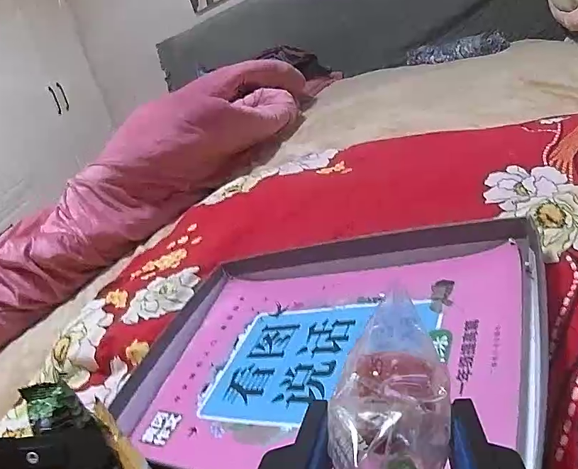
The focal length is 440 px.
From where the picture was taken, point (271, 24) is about 84.1 inches away.
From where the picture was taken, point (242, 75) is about 51.8 inches away.
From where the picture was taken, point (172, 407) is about 12.6 inches away.
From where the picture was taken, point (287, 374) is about 11.6 inches away.
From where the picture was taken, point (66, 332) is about 20.0 inches away.
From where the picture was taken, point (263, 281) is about 16.9 inches away.
